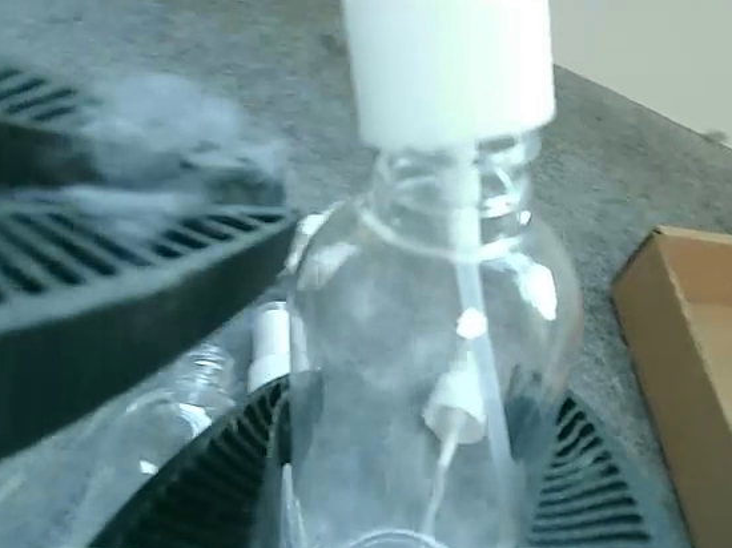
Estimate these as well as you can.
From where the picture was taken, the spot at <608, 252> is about 30.0 cm away.
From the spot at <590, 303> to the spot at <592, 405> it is 5.6 cm.
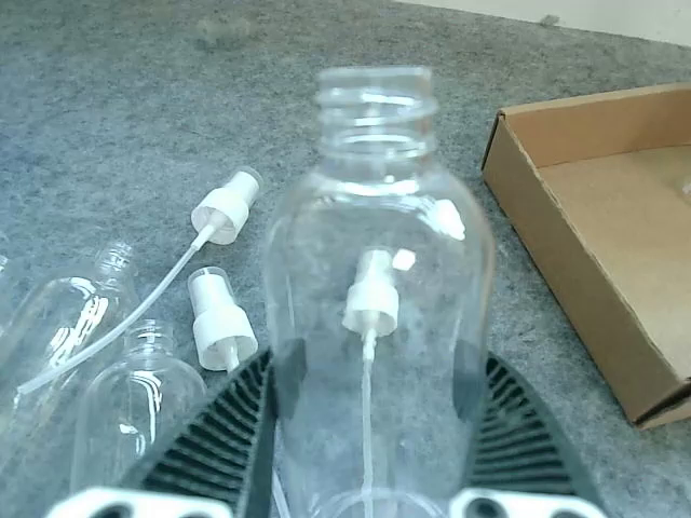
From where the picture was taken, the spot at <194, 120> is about 29.9 cm away.
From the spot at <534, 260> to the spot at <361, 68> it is 18.6 cm.
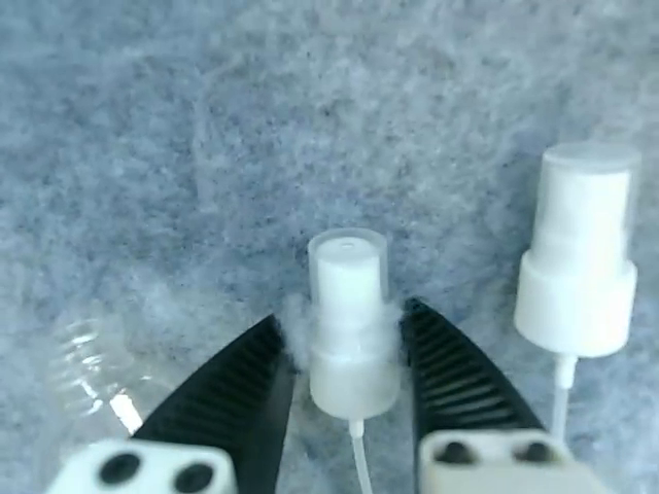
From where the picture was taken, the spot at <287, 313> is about 11.8 cm away.
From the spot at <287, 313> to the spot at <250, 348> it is 1.4 cm.
